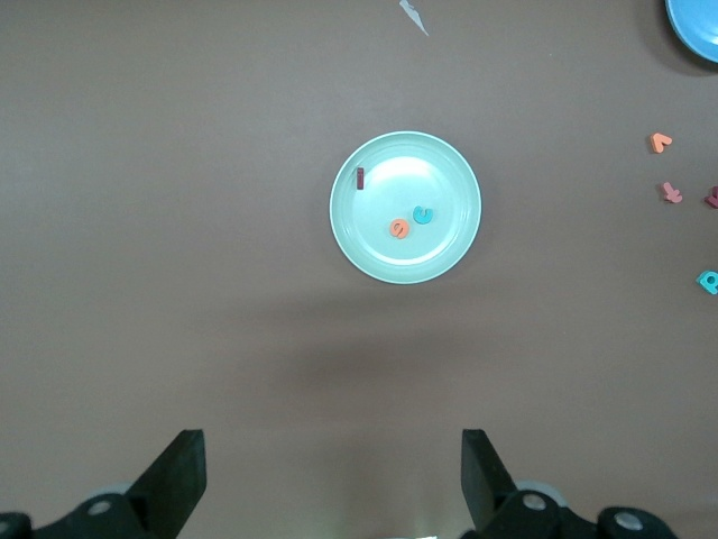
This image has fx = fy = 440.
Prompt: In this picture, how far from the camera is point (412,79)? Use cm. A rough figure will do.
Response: 56 cm.

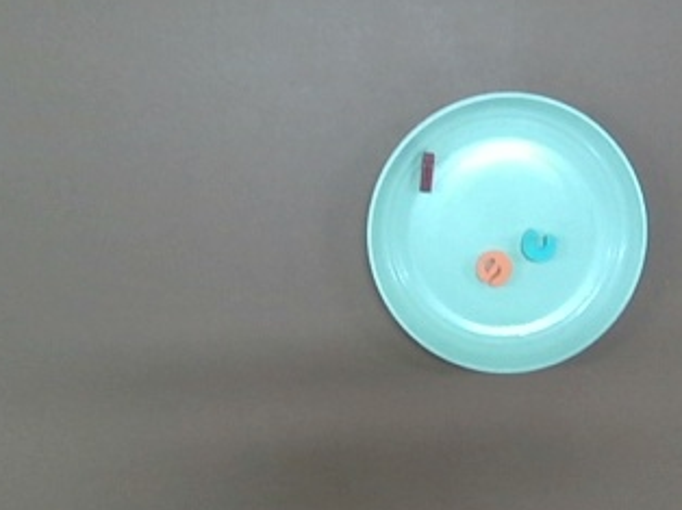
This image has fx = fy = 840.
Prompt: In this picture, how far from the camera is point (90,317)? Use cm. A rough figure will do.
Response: 63 cm.

